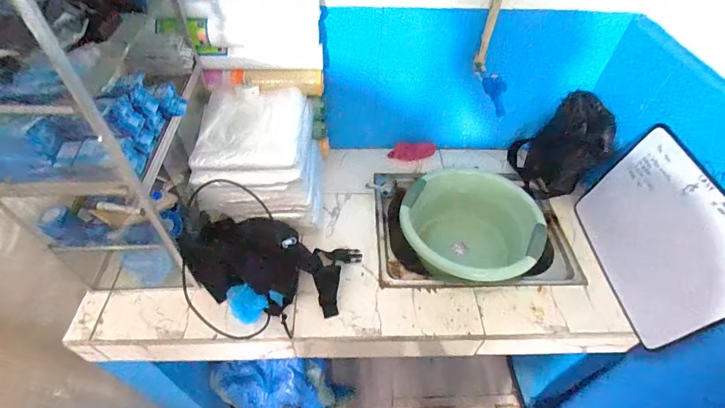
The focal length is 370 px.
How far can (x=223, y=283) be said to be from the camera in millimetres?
814

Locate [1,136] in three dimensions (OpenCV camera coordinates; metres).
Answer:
(-0.509, -0.095, 0.528)

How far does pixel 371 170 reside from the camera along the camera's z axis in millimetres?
1071

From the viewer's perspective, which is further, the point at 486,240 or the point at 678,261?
the point at 486,240

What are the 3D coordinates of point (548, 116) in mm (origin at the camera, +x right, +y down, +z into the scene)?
(536, -253, 1076)

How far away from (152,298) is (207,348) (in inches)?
6.40

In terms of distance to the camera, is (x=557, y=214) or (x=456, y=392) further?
(x=456, y=392)

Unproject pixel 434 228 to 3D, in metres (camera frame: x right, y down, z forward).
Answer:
(0.211, 0.071, 1.107)

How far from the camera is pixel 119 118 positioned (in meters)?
0.564

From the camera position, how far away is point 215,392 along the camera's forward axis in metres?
1.136

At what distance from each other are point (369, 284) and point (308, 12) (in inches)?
23.91

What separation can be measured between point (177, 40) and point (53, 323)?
699 mm

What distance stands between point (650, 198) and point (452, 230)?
0.462 m

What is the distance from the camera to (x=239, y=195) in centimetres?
83.6

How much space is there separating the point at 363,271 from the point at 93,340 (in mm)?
560

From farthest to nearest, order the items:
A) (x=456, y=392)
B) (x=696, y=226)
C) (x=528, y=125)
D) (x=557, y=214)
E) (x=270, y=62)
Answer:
(x=456, y=392)
(x=528, y=125)
(x=557, y=214)
(x=270, y=62)
(x=696, y=226)

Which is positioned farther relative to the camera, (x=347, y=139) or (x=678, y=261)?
(x=347, y=139)

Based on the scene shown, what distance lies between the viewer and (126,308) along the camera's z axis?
2.591ft

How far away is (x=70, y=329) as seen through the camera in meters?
0.760

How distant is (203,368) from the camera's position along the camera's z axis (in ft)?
3.584

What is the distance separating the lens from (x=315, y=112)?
942 mm

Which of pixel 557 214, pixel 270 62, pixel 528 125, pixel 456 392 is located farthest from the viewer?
pixel 456 392

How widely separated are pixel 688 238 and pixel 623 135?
0.287m
